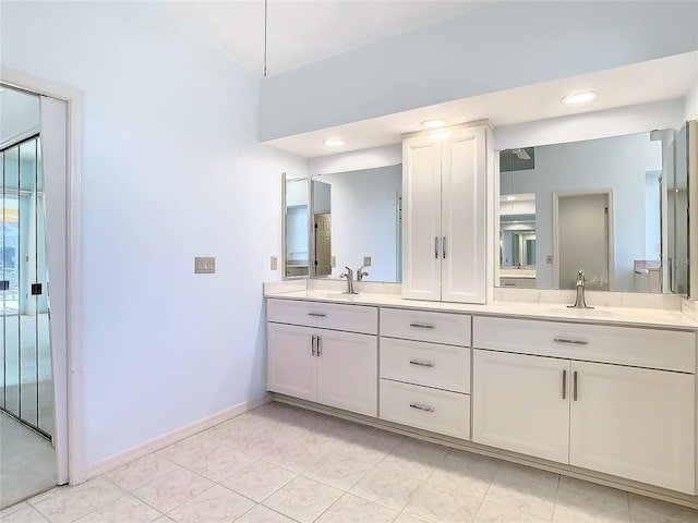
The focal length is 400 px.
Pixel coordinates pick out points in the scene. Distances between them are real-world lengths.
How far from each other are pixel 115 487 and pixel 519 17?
10.2 ft

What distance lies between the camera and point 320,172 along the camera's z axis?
11.5 feet

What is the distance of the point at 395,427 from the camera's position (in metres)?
2.56

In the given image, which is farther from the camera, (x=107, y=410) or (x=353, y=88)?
(x=353, y=88)

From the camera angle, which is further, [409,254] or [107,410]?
[409,254]

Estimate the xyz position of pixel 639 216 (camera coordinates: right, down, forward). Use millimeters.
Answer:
(1661, -259, 2268)

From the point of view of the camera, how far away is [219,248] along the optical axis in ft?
8.97

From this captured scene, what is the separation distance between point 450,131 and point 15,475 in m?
3.14

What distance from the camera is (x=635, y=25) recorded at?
180 cm

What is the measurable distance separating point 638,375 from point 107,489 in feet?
8.46

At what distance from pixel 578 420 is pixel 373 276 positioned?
5.56ft

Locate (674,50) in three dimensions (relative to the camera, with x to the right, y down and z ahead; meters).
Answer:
(1.43, -0.92, 1.74)

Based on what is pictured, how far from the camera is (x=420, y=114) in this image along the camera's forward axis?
2434mm

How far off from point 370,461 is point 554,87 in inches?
87.6

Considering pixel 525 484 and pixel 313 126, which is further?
pixel 313 126

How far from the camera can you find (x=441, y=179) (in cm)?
267

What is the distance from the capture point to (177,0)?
2.31 m

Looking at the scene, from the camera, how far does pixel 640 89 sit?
2.07 metres

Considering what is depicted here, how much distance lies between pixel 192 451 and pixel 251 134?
2.18 meters

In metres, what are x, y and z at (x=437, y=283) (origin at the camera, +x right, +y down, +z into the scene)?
(0.60, 0.15, 2.68)

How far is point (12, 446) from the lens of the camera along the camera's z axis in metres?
2.35
